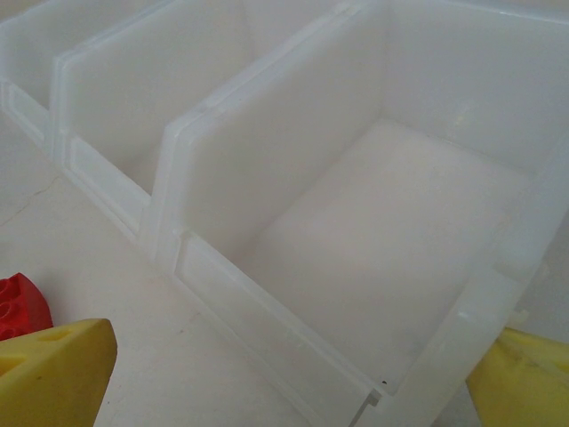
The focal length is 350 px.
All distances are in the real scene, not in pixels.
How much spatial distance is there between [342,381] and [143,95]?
0.727 feet

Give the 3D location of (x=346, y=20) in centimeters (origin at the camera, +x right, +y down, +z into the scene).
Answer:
(3.2, -9.8, 17.5)

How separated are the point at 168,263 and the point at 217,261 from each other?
0.085 ft

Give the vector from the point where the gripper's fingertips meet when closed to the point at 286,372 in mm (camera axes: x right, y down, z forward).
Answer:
(0, 18, 19)

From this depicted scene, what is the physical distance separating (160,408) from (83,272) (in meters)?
0.10

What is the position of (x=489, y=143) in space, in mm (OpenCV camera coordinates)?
(111, -38, 186)

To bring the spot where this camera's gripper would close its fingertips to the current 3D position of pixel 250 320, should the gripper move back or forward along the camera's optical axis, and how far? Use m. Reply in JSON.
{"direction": "forward", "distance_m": 0.026}

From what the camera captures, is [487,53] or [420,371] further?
[487,53]

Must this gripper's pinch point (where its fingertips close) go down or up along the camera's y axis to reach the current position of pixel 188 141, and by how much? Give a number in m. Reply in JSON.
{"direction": "up", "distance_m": 0.062}

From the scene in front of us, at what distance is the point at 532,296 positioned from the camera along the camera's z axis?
0.481 feet

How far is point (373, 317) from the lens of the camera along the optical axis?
155 mm

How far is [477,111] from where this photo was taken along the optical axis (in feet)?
0.60

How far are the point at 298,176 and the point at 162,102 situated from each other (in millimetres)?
126

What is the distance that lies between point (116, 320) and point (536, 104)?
0.23 metres

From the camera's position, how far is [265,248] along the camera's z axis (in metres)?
0.19

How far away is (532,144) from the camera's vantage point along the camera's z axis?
17.1 centimetres

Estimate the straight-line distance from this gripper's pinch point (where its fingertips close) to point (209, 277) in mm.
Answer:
51

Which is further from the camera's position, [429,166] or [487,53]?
[429,166]

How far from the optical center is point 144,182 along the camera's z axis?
237 millimetres

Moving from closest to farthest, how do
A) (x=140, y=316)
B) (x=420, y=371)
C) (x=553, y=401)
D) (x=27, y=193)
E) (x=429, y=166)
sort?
(x=553, y=401), (x=420, y=371), (x=140, y=316), (x=429, y=166), (x=27, y=193)

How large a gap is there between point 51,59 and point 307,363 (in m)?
0.32

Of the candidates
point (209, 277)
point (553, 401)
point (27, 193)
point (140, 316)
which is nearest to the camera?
point (553, 401)

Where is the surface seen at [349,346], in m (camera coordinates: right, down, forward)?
(0.029, 0.057, 0.149)

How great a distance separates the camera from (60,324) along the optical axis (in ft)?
0.60

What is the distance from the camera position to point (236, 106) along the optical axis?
0.485 feet

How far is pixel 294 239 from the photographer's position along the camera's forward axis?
0.613 feet

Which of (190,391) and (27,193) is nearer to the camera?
(190,391)
